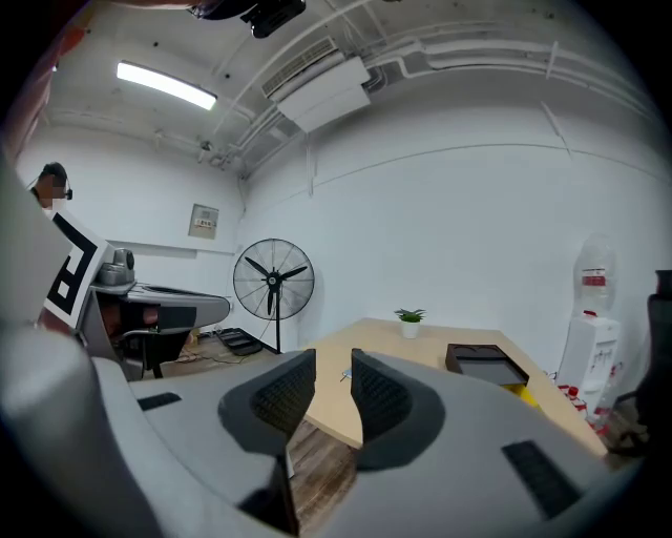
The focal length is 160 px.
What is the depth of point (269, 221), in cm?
207.8
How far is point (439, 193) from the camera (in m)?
0.964
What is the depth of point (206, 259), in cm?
214.7
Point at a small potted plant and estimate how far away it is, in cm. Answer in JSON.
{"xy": [410, 318], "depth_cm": 78.1}
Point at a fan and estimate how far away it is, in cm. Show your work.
Pixel: (271, 268)
Edge pixels: (234, 270), (302, 308)
Span in pixels = √((302 − 234)² + (308 − 270)²) = 78 px
Real span ≈ 71.1 cm
Depth = focal length × real span / span in pixels = 160 × 71.1 / 78 = 145.8 cm
